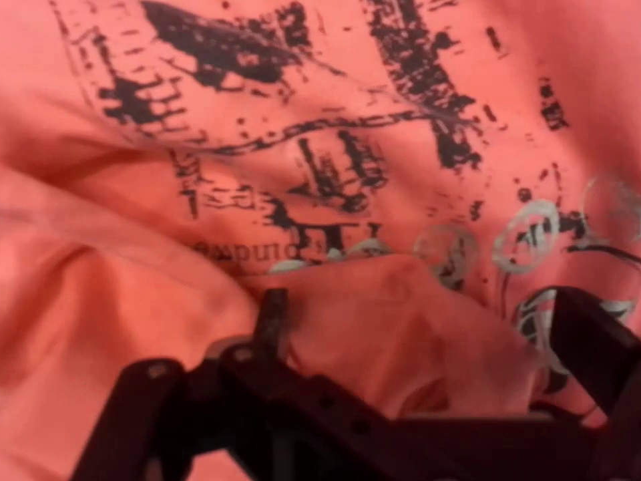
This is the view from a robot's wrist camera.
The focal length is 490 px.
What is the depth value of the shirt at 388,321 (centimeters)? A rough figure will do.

16

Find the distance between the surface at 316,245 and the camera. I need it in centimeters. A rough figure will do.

17

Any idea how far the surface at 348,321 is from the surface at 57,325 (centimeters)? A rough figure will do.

10

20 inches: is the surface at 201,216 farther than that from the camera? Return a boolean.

False

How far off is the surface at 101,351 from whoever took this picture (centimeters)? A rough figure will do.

16

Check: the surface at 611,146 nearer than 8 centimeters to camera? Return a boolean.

False

